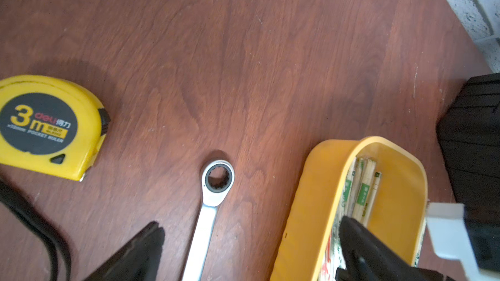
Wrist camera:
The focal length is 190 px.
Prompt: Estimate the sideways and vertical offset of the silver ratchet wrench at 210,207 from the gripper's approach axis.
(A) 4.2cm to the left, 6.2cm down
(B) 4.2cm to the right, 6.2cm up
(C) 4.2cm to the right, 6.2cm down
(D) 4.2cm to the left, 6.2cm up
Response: A

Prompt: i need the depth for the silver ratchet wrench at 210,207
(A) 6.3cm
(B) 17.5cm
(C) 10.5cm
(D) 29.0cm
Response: B

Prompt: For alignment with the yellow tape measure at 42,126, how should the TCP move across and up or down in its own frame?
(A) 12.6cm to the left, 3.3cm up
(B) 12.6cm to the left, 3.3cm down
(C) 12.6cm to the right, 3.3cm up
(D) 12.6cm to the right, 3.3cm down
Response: A

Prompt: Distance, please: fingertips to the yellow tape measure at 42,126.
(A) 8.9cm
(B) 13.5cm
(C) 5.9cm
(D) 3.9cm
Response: B

